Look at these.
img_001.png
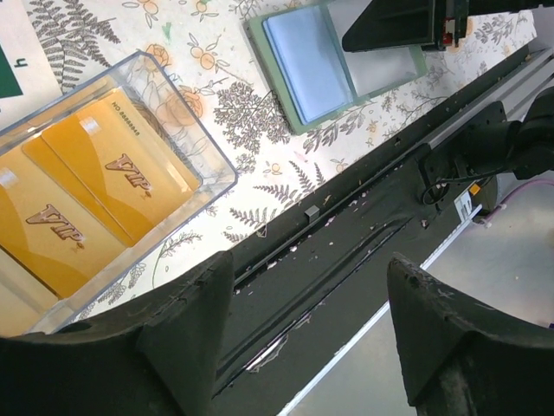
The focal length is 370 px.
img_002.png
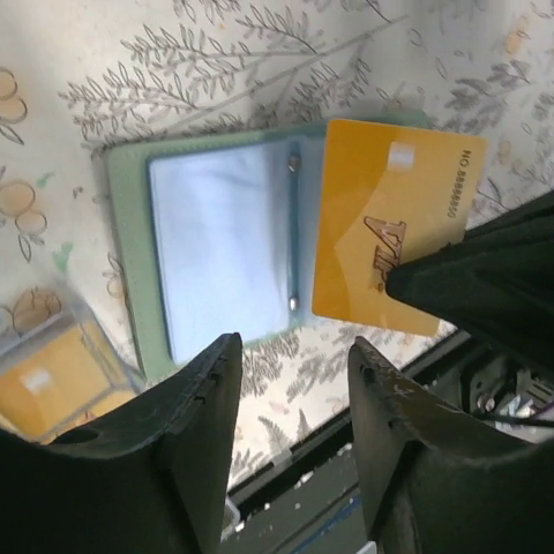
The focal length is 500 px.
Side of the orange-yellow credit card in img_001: left.
